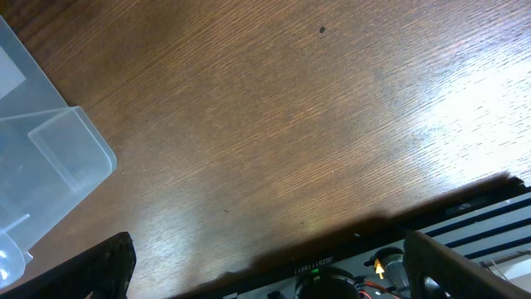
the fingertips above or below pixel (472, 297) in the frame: above
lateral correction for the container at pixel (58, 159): left
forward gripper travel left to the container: 18.4cm
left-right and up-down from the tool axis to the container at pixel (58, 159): 22.2cm to the left / 5.9cm down
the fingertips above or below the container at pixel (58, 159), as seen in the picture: below
